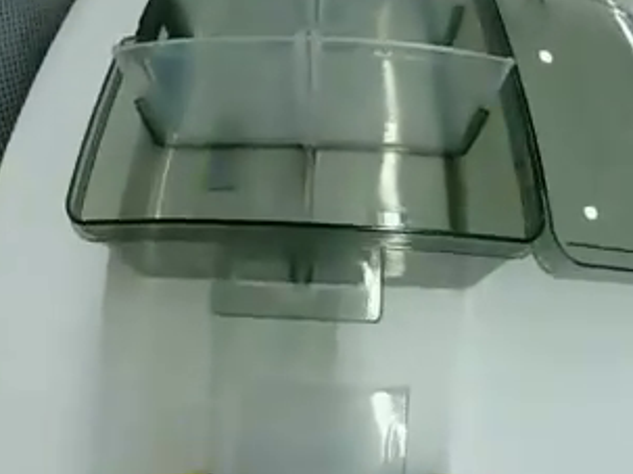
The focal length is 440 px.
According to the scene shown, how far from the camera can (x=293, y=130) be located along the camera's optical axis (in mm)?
149

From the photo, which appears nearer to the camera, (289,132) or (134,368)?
(134,368)

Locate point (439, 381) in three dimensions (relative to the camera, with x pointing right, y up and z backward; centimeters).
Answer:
(3.7, -4.3, -12.5)

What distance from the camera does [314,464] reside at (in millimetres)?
115

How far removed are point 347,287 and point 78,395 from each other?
9.4 centimetres

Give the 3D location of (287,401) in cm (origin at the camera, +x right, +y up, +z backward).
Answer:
(-0.9, -4.8, -12.2)

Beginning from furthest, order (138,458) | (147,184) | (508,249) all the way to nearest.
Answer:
(147,184) → (138,458) → (508,249)

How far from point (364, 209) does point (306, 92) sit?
4.2 centimetres

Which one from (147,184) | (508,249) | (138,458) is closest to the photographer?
(508,249)

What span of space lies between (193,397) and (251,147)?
86mm

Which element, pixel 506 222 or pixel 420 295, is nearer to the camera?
pixel 506 222

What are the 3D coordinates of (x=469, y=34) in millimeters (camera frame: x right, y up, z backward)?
(55, 76, -144)

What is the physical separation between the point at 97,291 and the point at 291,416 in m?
0.08

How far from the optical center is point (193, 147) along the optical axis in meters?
0.15

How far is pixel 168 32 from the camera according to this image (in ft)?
0.46

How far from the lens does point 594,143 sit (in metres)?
0.13

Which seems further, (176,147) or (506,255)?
(176,147)

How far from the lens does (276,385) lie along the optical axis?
0.407ft

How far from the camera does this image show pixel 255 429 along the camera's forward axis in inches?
4.68

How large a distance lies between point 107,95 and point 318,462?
0.394 feet

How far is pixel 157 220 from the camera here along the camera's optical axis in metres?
0.09

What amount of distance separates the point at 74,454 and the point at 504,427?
13.7 centimetres

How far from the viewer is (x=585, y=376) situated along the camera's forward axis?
0.407ft
